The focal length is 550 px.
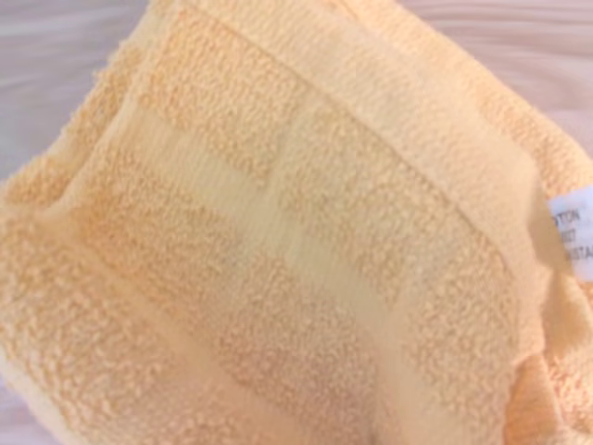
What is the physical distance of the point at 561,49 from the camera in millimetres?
237

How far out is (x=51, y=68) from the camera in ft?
0.727

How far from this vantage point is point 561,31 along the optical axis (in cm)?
23.9

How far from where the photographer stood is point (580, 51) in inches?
9.35

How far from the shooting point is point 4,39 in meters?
0.224

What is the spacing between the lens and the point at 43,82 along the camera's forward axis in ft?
0.722

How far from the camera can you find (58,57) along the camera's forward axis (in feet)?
0.731

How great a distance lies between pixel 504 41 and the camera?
23.7 cm

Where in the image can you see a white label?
(574,233)
